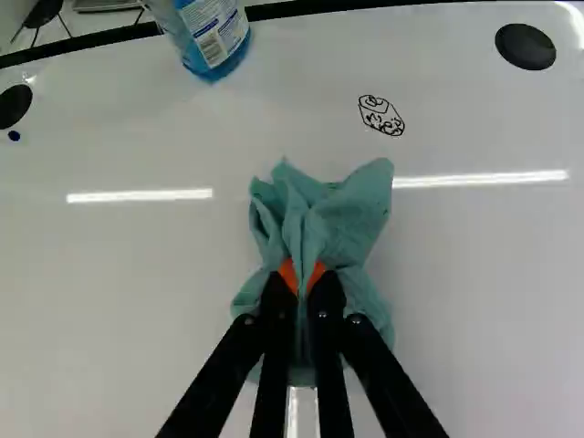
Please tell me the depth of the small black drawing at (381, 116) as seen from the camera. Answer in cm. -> 29.3 centimeters
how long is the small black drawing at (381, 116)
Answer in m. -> 0.070 meters
